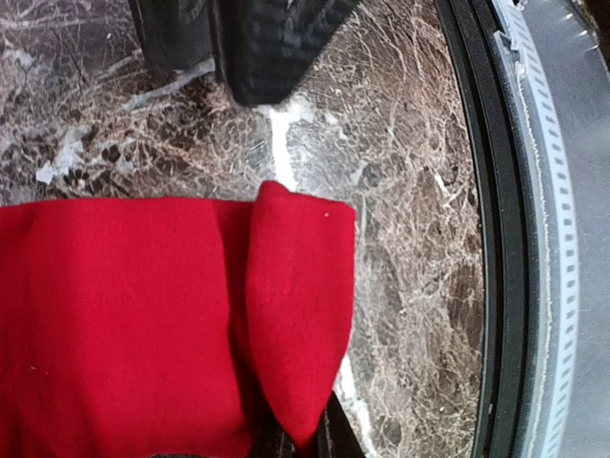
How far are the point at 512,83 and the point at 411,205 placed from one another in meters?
0.138

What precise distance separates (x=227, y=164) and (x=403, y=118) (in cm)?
7.8

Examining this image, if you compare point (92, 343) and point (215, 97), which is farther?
point (215, 97)

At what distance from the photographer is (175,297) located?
82mm

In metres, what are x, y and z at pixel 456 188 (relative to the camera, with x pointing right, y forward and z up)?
(0.072, 0.136, 0.019)

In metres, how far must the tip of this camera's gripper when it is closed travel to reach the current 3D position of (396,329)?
0.047

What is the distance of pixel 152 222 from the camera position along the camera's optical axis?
8.4 centimetres

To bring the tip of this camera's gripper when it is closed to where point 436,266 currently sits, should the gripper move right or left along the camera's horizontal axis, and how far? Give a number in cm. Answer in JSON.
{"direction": "right", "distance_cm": 5.5}

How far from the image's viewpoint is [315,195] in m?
0.110

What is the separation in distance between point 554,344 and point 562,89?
22.1cm

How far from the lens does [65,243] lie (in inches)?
2.90

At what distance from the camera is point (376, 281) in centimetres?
11.5

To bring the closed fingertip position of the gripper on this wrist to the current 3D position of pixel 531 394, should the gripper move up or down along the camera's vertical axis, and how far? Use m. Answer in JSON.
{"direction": "down", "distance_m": 0.050}

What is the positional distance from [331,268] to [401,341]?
0.187 ft

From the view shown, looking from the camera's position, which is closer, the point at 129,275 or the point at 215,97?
the point at 129,275

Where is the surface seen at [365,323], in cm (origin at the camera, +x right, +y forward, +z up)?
(2.4, 11.2, -3.3)

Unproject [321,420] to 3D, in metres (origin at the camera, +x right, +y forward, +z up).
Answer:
(0.006, 0.070, -0.046)

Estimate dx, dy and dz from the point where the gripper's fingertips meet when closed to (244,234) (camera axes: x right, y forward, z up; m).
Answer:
(-0.017, 0.000, 0.051)

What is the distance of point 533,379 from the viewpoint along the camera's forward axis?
150 millimetres

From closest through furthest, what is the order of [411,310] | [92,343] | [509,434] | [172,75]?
[92,343] → [172,75] → [411,310] → [509,434]

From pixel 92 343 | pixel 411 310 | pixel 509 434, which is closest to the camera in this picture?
pixel 92 343

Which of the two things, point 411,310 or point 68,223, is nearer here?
point 68,223

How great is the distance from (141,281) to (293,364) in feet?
0.147

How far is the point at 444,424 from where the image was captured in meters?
0.123

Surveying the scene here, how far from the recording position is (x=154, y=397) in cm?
7.5

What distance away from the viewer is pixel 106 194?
0.280 ft

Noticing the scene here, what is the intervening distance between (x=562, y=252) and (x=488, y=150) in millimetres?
97
